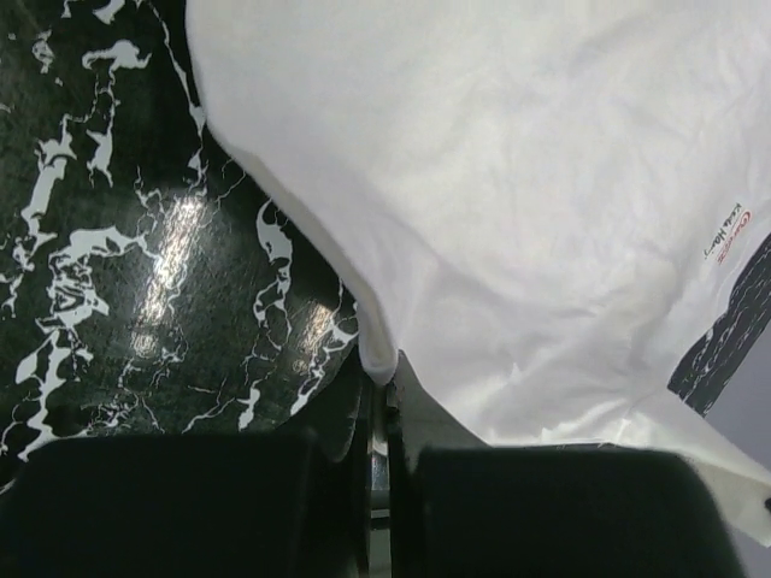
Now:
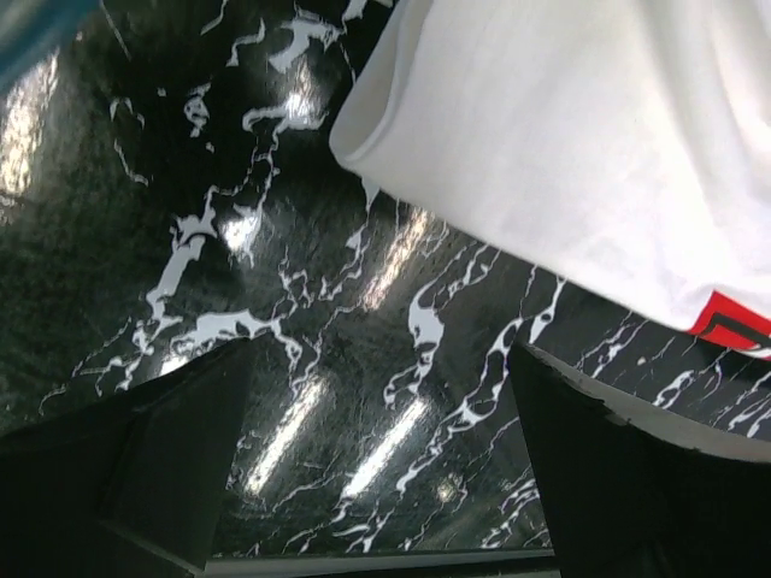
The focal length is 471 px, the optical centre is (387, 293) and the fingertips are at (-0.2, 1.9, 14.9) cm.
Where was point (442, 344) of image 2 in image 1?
[294, 260]
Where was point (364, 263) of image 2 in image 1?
[207, 182]
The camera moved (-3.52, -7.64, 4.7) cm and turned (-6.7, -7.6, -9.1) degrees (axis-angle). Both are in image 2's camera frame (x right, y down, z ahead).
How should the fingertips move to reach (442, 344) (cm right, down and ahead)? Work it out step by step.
Match in image 1: (294, 260)
Lens distortion: small
Without the rotation = (294, 260) rotated by (6.7, 7.6, 9.1) degrees = (367, 196)
Disparity in y = 196 - 344 = -148 px
Pixels from centre = 196 - 293 = -97 px
Depth = (focal length × move down - pixels from centre × move ahead) / disparity = (471 × (-7.64) - (-97) × 4.7) / (-148) = (-3598.44 - (-455.9)) / (-148) = -3142.54 / (-148) = 21.2 cm
Right of the camera = (x - centre x) × depth / focal length = (442 - 387) × 21.2 / 471 = 2.5 cm
Down from the camera = (y - centre y) × depth / focal length = (344 - 293) × 21.2 / 471 = 2.3 cm
Offset = (right, down, depth) - fingertips = (2.5, 2.3, 21.2) - (-0.2, 1.9, 14.9) = (2.7, 0.4, 6.3) cm
Between the fingers? no
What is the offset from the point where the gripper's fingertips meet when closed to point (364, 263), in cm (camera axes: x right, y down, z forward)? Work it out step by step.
Match in image 1: (207, 182)
Lens distortion: small
Without the rotation = (207, 182) rotated by (6.7, 7.6, 9.1) degrees = (294, 105)
Disparity in y = 105 - 263 = -158 px
Pixels from centre = 105 - 293 = -188 px
Depth = (focal length × move down - pixels from centre × move ahead) / disparity = (471 × (-7.64) - (-188) × 4.7) / (-158) = (-3598.44 - (-883.6)) / (-158) = -2714.84 / (-158) = 17.2 cm
Right of the camera = (x - centre x) × depth / focal length = (364 - 387) × 17.2 / 471 = -0.8 cm
Down from the camera = (y - centre y) × depth / focal length = (263 - 293) × 17.2 / 471 = -1.1 cm
Offset = (right, down, depth) - fingertips = (-0.8, -1.1, 17.2) - (-0.2, 1.9, 14.9) = (-0.6, -3.0, 2.3) cm
Between the fingers? no
